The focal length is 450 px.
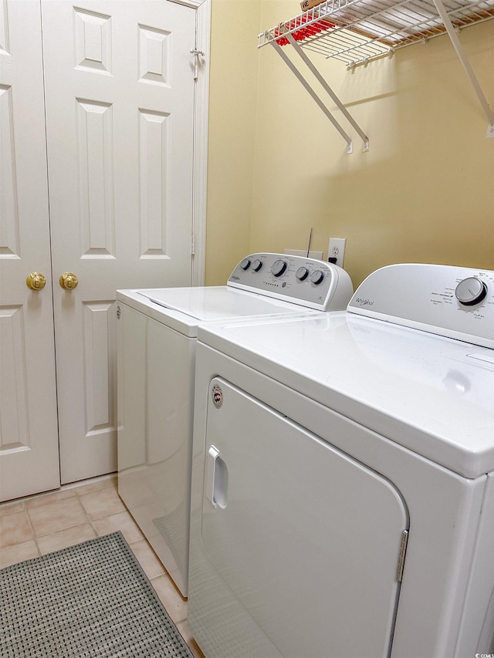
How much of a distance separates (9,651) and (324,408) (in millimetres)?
1203

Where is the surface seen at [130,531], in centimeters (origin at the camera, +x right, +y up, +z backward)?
(-45, -78, -174)

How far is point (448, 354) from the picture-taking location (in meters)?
0.95

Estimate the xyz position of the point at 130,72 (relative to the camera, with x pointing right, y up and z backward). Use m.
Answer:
(-0.46, 1.01, -1.78)

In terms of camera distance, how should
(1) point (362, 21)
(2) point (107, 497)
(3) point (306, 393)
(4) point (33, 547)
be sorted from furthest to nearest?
(2) point (107, 497), (4) point (33, 547), (1) point (362, 21), (3) point (306, 393)

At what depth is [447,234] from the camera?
1.32m

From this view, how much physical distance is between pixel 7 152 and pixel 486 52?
1.55 m

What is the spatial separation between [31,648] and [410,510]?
123 cm

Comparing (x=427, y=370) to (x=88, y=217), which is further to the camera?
(x=88, y=217)

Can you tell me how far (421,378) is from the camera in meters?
0.77

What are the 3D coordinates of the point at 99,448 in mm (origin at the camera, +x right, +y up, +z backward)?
(-658, -533, -2018)

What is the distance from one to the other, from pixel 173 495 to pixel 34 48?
160 centimetres

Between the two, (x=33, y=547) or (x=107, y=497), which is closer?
(x=33, y=547)

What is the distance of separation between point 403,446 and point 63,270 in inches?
61.7

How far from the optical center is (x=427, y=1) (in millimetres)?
1138

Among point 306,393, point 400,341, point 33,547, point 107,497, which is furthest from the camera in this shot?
point 107,497

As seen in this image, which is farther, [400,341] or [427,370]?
[400,341]

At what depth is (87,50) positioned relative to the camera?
1684 mm

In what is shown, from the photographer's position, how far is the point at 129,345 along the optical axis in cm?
164

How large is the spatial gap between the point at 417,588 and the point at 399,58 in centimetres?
146

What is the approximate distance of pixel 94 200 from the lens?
5.93ft

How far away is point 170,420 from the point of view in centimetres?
136

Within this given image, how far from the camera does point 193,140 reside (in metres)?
1.98
